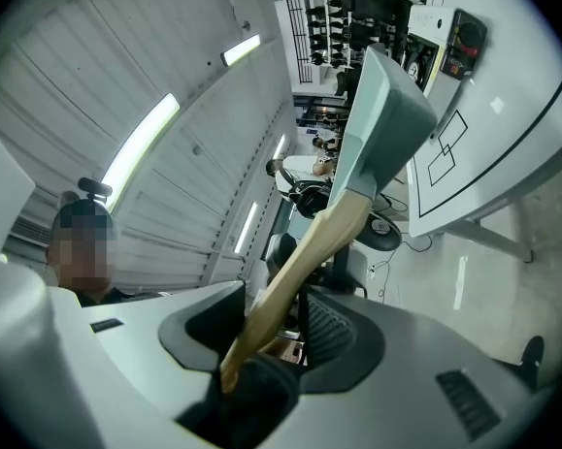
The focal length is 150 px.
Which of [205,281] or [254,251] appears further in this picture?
[254,251]

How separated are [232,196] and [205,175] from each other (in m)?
0.921

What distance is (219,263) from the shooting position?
10.060 feet

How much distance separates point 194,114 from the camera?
1.484 m

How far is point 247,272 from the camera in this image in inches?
159.30

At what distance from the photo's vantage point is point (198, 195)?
6.817ft

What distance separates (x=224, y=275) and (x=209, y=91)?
366.3 cm

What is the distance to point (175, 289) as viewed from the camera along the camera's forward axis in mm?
2027

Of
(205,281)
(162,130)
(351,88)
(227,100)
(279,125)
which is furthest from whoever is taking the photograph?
(279,125)

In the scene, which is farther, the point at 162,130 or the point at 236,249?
the point at 236,249

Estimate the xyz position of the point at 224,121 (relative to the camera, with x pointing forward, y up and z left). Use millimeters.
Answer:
(2041, 1748, 954)

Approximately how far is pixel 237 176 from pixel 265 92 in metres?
2.254

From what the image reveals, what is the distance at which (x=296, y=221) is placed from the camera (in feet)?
14.193

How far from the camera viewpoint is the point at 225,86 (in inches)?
67.24

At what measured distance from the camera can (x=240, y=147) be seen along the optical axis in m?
2.676

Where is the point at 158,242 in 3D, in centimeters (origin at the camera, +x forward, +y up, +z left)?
(160.8, -27.6, 163.9)

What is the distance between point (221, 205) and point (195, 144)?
1.241 metres
